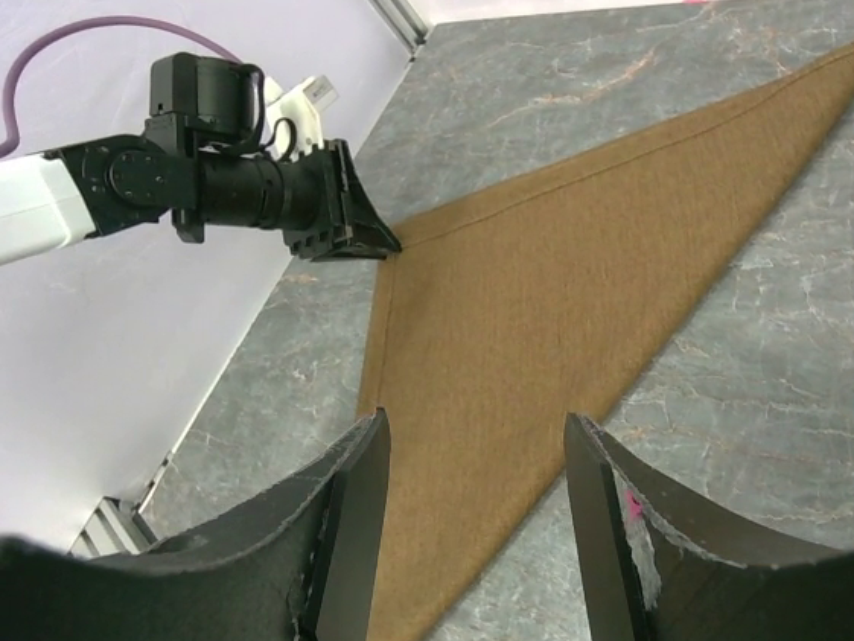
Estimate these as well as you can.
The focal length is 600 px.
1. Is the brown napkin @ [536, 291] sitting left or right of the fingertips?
Right
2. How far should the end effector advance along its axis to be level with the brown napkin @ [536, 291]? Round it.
11 in
